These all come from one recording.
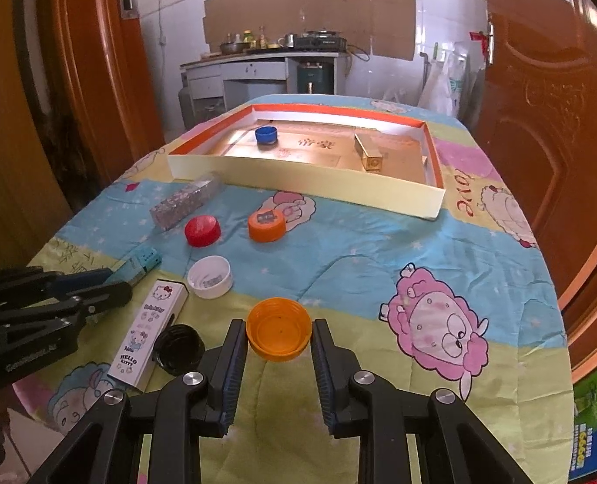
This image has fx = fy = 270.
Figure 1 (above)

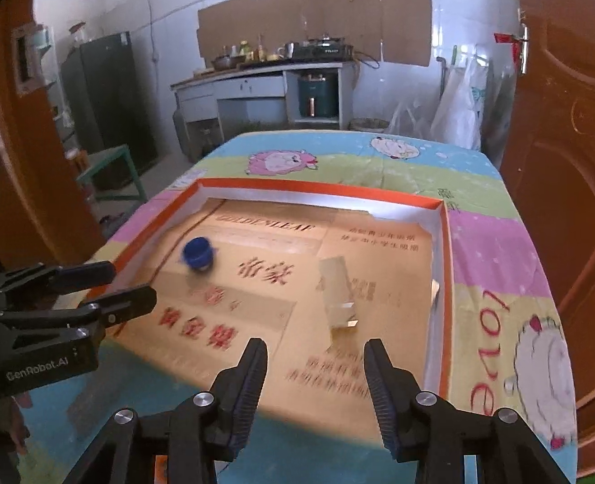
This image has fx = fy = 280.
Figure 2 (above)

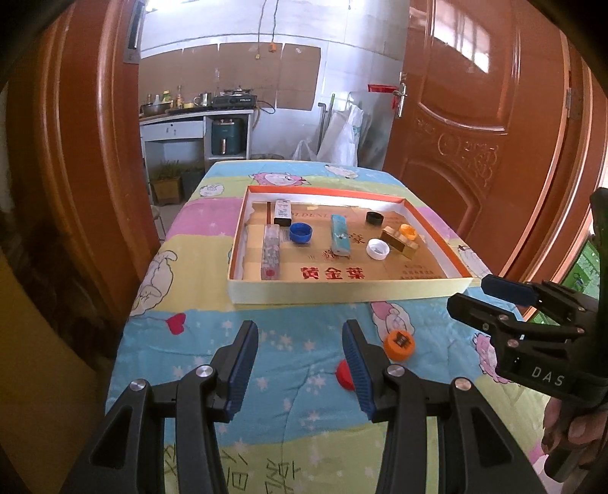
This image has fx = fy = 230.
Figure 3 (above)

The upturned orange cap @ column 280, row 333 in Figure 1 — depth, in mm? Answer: 111
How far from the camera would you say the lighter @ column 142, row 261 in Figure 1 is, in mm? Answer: 184
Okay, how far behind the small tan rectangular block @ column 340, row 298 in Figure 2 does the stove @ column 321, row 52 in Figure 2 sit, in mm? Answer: 1087
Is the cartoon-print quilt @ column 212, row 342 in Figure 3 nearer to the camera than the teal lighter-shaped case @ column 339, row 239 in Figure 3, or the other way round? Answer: cartoon-print quilt
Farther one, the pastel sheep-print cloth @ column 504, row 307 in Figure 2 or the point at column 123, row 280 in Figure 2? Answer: point at column 123, row 280 in Figure 2
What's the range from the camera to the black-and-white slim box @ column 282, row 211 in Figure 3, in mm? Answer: 342
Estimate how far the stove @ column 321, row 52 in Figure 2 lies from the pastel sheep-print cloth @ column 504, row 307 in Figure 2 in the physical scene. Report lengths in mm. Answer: 1555
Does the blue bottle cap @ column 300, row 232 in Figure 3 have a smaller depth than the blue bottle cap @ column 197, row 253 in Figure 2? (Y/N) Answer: N.
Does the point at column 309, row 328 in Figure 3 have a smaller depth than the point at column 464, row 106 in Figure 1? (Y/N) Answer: Y.
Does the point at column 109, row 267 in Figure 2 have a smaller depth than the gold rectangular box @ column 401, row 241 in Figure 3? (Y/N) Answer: Y.
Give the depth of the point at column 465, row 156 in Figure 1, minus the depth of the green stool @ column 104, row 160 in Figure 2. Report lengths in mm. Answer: -847
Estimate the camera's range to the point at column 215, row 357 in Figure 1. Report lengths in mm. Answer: 84
